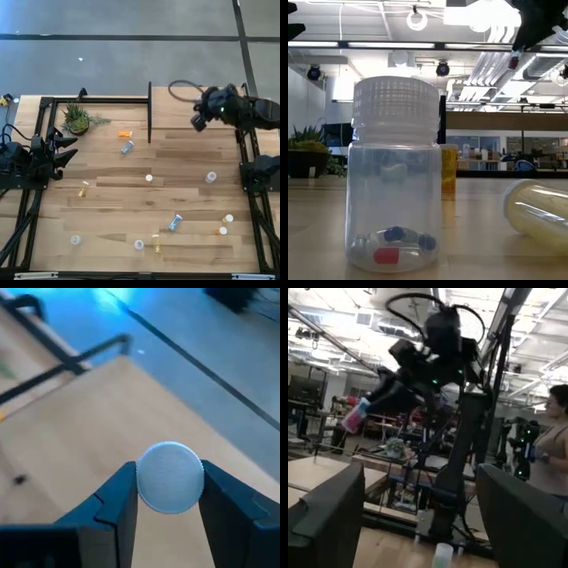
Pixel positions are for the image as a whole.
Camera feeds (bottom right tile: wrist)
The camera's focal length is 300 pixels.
Is the surface at (289, 426) or the surface at (466, 295) the nearer one?
The surface at (466, 295).
Who's farther from the camera here, the surface at (529, 526) or the surface at (290, 329)?
The surface at (290, 329).
Tell me how far into the scene the surface at (512, 296) sits, measured from the camera. No need to be exact.
2.4m.
